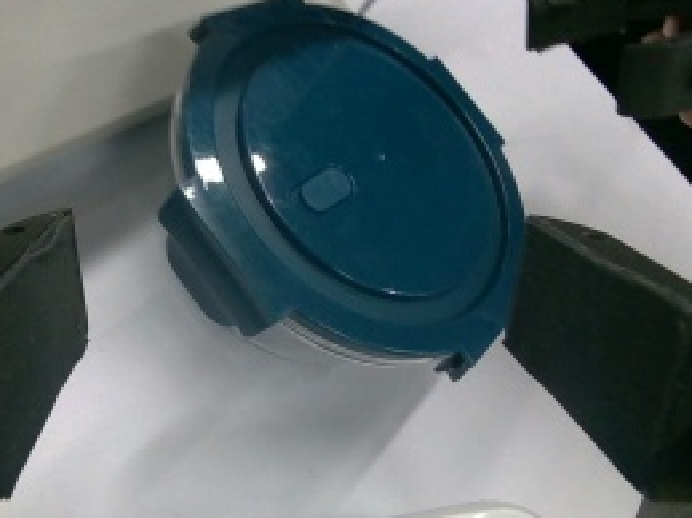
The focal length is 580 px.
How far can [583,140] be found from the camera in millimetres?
454

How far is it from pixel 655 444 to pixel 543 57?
0.445 m

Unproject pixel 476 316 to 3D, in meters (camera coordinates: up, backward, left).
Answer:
(-0.020, -0.212, -0.045)

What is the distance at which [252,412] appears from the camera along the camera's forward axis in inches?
8.78

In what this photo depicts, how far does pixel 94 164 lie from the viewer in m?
0.227

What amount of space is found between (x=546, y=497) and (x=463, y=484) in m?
0.051

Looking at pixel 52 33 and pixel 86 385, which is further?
pixel 52 33

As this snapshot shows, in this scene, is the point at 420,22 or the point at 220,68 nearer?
the point at 220,68

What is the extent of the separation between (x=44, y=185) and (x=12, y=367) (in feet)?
0.526

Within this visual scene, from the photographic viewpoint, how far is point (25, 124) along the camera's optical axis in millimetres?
202

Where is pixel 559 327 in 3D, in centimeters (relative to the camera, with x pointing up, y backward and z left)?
(-1.1, -10.1, -3.5)

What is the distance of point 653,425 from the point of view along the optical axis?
8.5cm

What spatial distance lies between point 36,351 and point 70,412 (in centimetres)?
12.0

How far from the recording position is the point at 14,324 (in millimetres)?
75

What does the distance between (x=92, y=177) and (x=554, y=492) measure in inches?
10.18

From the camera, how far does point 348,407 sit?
24.8 centimetres

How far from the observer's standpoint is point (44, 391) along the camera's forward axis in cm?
8.4

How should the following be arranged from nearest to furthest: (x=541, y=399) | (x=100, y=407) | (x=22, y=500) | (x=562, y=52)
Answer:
(x=22, y=500)
(x=100, y=407)
(x=541, y=399)
(x=562, y=52)

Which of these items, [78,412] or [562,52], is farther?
[562,52]

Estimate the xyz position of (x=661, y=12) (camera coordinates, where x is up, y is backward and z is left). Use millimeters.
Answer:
(100, -255, -126)

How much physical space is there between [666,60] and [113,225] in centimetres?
19.5

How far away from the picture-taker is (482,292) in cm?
22.0

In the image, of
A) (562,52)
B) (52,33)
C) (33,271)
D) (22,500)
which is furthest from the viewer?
(562,52)
